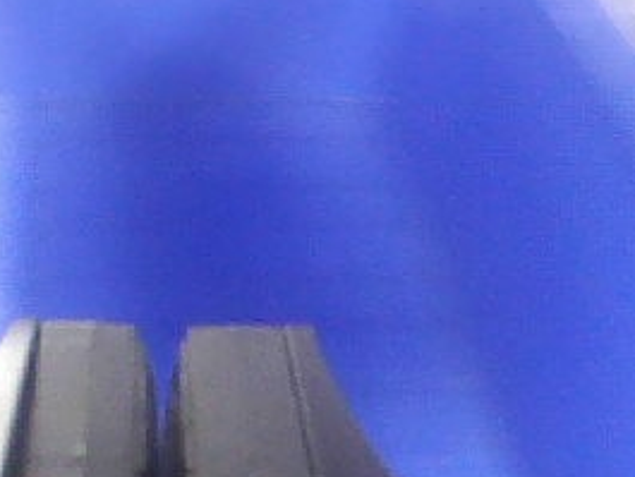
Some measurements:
How far is point (123, 133) from me, looking through this camera (cm)? Number only. 58.0
distance camera point (430, 348)
In cm, please. Number only. 51.2
Estimate how far from the lens point (293, 113) is. In cm, please. Number only. 61.0
How far is point (123, 133) to point (607, 130) (cm)? Number only. 26.5
